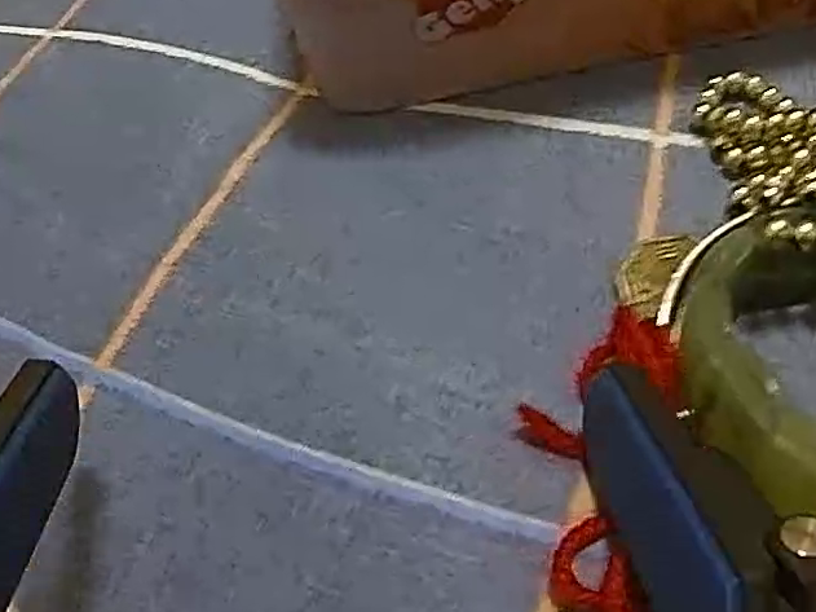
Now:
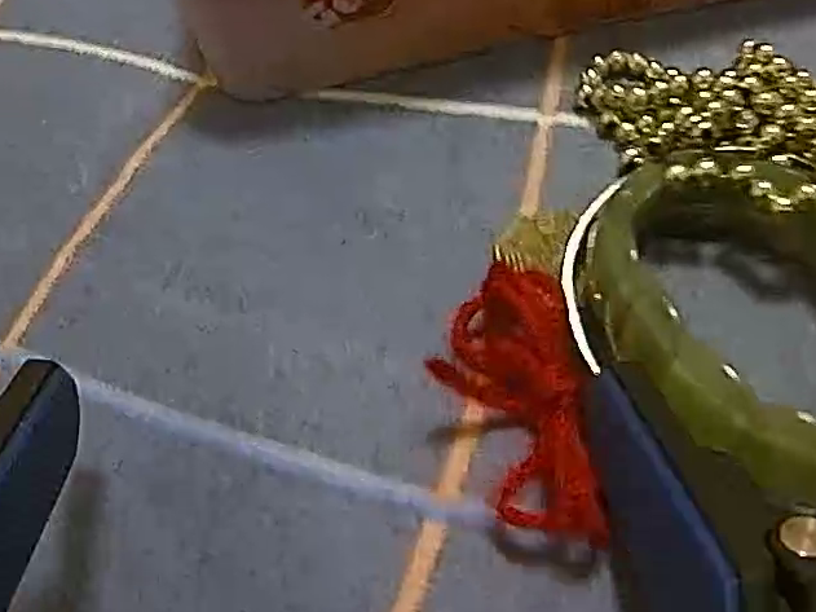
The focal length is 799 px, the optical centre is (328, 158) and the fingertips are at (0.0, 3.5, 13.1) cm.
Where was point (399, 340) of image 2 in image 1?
[520, 367]
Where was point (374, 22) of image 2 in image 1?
[487, 34]
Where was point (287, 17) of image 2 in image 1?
[399, 26]
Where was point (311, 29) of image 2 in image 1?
[422, 39]
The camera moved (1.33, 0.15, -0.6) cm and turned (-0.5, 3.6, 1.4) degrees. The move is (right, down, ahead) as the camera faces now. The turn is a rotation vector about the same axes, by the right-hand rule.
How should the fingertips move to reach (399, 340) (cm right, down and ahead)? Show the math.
Match in image 1: (520, 367)
Lens distortion: too large to triangulate
Depth: about 13.9 cm
Right of the camera = (x - centre x) * depth / focal length = (399 - 328) * 13.9 / 799 = 1.2 cm
Down from the camera = (y - centre y) * depth / focal length = (340 - 158) * 13.9 / 799 = 3.2 cm
Offset = (right, down, depth) - fingertips = (1.2, 3.2, 13.9) - (0.0, 3.5, 13.1) = (1.2, -0.3, 0.8) cm
Between the fingers? maybe
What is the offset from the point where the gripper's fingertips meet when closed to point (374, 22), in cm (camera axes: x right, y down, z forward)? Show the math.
Match in image 1: (487, 34)
Lens distortion: small
Corrected for the turn = (487, 34) rotated by (0.5, -3.6, -1.4) degrees = (432, 25)
Parallax in x = 432 - 374 = 58 px
Pixels from centre = 432 - 328 = 104 px
Depth = (focal length * move right - pixels from centre * move ahead) / parallax = (799 * 1.33 - 104 * (-0.6)) / 58 = (1062.67 - (-62.4)) / 58 = 1125.07 / 58 = 19.4 cm
Right of the camera = (x - centre x) * depth / focal length = (374 - 328) * 19.4 / 799 = 1.1 cm
Down from the camera = (y - centre y) * depth / focal length = (22 - 158) * 19.4 / 799 = -3.3 cm
Offset = (right, down, depth) - fingertips = (1.1, -3.3, 19.4) - (0.0, 3.5, 13.1) = (1.1, -6.8, 6.3) cm
Between the fingers? no
